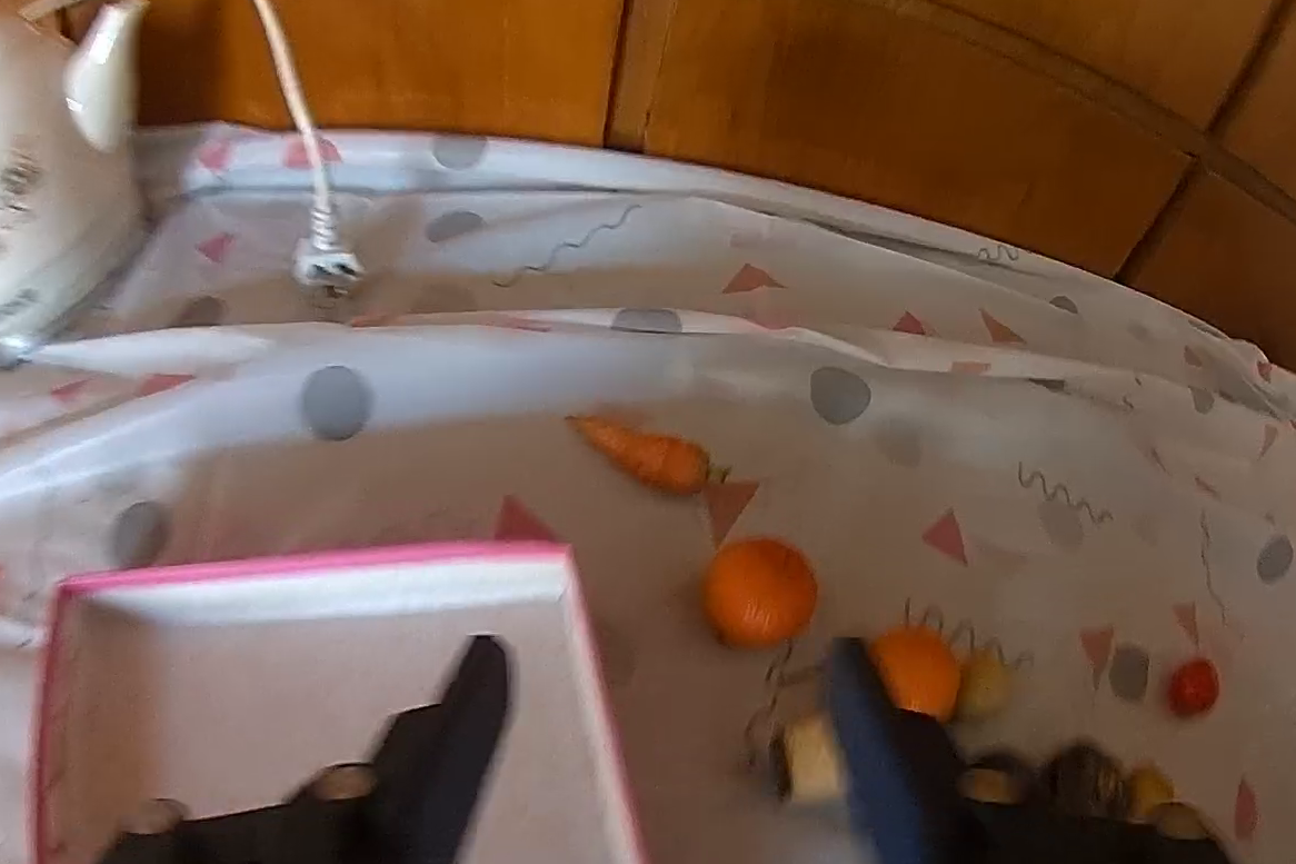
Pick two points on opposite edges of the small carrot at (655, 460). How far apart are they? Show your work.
Real span: about 5.0 cm
Opposite edges: (590, 444), (711, 474)
Span in pixels = sqrt((711 - 590)^2 + (474 - 444)^2) = 125 px
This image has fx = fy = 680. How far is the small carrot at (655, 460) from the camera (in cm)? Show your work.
Depth = focal length * real span / span in pixels = 680 * 5.0 / 125 = 27.2 cm
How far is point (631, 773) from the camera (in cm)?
20.5
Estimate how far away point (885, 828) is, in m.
0.08
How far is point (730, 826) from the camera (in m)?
0.20
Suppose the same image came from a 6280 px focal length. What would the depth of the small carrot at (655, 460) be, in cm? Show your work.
Depth = focal length * real span / span in pixels = 6280 * 5.0 / 125 = 251.2 cm
